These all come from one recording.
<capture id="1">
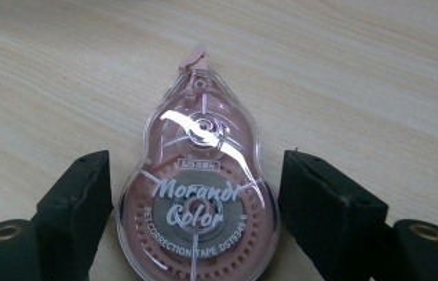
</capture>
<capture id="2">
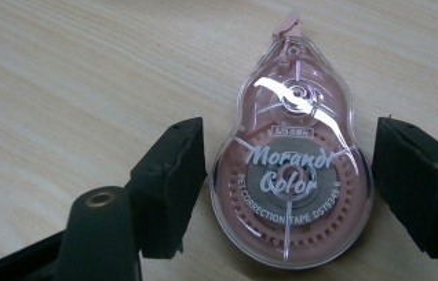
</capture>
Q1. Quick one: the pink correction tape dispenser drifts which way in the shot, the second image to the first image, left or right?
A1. Left

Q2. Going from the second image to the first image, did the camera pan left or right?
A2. Right

